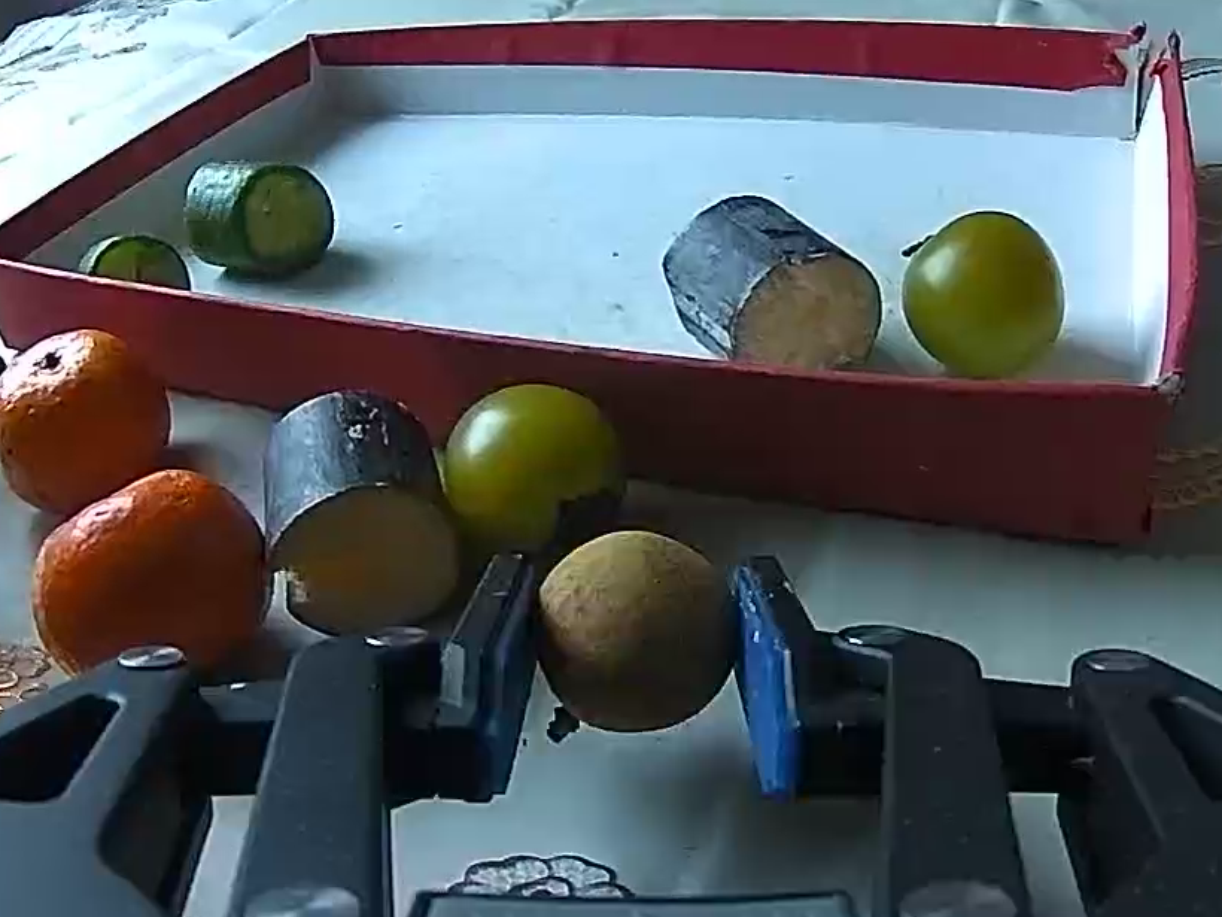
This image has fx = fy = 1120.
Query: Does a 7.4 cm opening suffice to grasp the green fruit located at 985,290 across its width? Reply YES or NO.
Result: YES.
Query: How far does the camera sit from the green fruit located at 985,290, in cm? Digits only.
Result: 22.0
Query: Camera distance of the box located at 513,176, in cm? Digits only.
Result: 35.6
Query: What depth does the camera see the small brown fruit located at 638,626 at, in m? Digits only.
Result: 0.120
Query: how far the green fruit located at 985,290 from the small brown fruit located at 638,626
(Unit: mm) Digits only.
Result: 129
